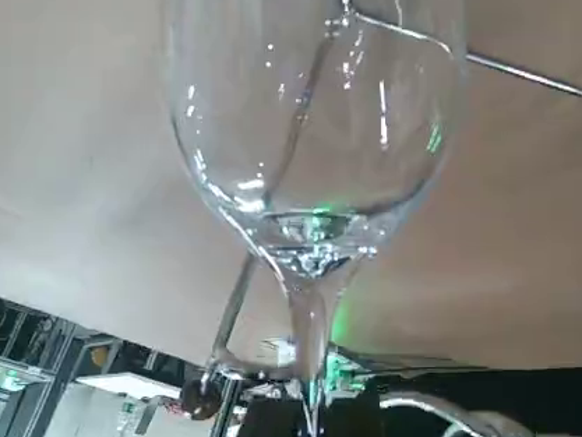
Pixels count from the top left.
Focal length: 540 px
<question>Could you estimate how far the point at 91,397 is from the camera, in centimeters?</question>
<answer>417.6 centimeters</answer>
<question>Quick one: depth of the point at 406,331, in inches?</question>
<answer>35.0 inches</answer>
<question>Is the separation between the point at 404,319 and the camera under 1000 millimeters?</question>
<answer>yes</answer>
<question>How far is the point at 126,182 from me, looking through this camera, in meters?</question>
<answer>0.654 meters</answer>
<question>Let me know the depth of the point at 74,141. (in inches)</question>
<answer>23.5 inches</answer>
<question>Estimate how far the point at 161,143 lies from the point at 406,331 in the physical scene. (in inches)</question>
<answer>21.1 inches</answer>
